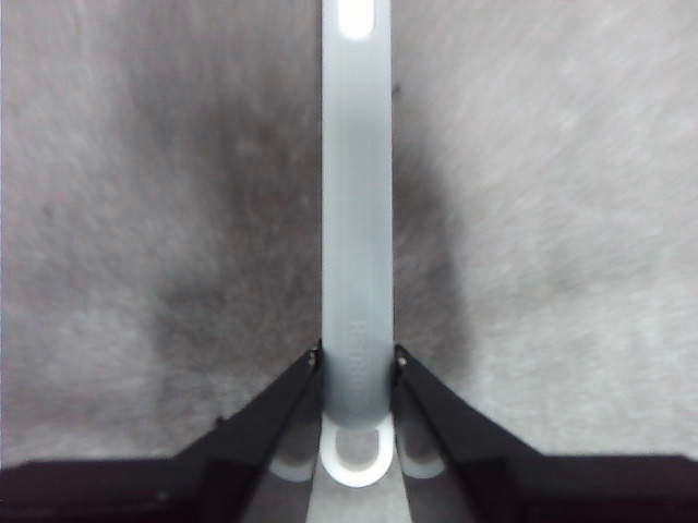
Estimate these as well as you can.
Question: Depth estimate for the spot at (540, 177), please. A rough figure will do.
Answer: 177 millimeters

Question: From the camera's viewpoint, is the spot at (290, 117) closer in than the spot at (582, 60)? (yes/no)
Answer: yes

Question: Distance from the spot at (438, 277) to the spot at (627, 33)? A rough figure will do.
Answer: 130 millimeters

Question: delta depth the spot at (627, 33) vs the spot at (438, 277)? A rough figure will do.
Answer: 35 millimeters

Question: What's the camera depth reading for the spot at (454, 98)? A rough figure will do.
Answer: 177 millimeters

Question: the depth at the spot at (360, 320)? A rough figure will do.
Answer: 117 millimeters

Question: Roughly how far is the spot at (540, 177) from the spot at (454, 98) in the actual scene? A rough figure will do.
Answer: 42 millimeters

